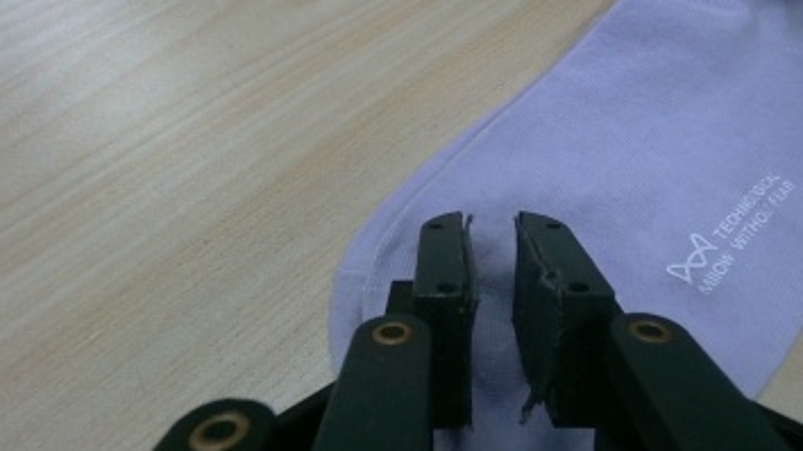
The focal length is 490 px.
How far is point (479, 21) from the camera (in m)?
0.160
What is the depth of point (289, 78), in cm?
14.8
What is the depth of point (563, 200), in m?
0.111
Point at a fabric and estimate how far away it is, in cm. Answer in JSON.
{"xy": [717, 128], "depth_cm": 13.9}
